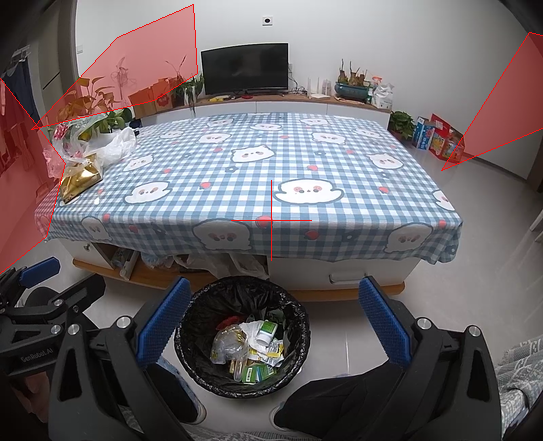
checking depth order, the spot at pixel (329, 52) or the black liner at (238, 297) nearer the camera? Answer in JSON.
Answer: {"estimate": "black liner at (238, 297)"}
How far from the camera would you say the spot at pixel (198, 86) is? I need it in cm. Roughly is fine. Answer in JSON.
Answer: {"estimate_cm": 144}
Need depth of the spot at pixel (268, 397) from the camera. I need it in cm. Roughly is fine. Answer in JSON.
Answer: {"estimate_cm": 45}
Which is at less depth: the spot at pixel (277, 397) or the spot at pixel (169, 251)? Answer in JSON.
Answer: {"estimate": "spot at pixel (169, 251)"}
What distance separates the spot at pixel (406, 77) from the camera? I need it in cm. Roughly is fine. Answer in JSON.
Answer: {"estimate_cm": 135}
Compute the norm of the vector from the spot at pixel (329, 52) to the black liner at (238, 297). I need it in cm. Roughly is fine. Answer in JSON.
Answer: {"estimate_cm": 188}
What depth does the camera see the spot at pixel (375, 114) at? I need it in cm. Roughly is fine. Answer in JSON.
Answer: {"estimate_cm": 147}
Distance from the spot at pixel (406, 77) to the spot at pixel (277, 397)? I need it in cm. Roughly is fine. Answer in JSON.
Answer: {"estimate_cm": 242}
